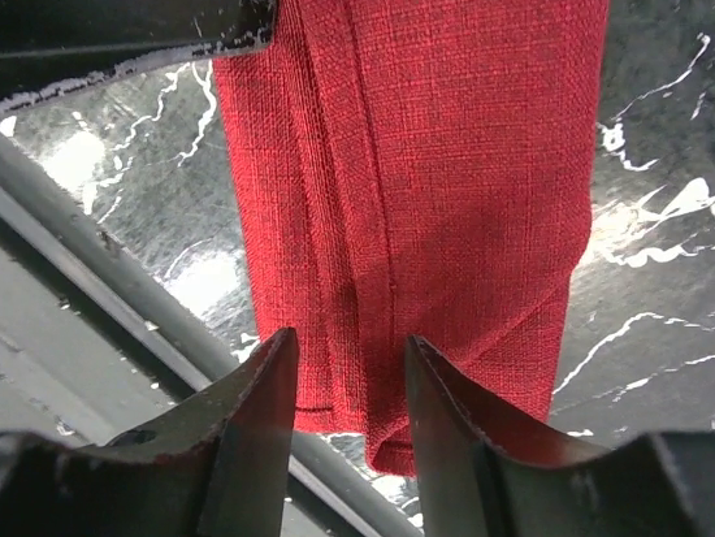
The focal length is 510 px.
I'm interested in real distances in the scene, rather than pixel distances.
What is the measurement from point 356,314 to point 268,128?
59mm

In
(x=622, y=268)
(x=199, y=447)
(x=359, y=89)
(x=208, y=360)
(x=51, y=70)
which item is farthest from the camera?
(x=208, y=360)

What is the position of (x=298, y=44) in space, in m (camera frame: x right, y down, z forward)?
(-0.015, -0.055, 0.125)

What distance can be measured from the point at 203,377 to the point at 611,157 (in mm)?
171

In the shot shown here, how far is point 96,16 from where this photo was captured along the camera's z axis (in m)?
0.093

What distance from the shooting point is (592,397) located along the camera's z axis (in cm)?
17.6

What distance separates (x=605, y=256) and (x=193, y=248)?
13.2cm

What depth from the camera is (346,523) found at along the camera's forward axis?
246 millimetres

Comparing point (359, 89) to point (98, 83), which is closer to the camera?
point (98, 83)

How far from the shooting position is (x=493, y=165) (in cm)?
13.1

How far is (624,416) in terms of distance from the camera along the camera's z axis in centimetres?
17.8

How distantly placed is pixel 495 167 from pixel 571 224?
0.026 m

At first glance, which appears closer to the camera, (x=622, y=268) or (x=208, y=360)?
(x=622, y=268)

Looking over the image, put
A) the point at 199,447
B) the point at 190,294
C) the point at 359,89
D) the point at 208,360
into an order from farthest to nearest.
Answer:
the point at 208,360 > the point at 190,294 > the point at 359,89 > the point at 199,447

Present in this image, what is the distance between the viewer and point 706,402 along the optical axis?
0.168m

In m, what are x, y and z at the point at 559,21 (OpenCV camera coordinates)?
(0.045, -0.055, 0.115)

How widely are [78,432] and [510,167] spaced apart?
23.1 centimetres

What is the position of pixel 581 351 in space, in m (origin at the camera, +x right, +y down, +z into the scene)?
(0.074, 0.027, 0.168)

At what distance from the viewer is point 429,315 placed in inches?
5.98

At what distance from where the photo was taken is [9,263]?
19.5 centimetres

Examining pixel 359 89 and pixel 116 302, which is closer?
pixel 359 89

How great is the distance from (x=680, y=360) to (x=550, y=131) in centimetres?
9.1

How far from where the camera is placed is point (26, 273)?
0.196 meters
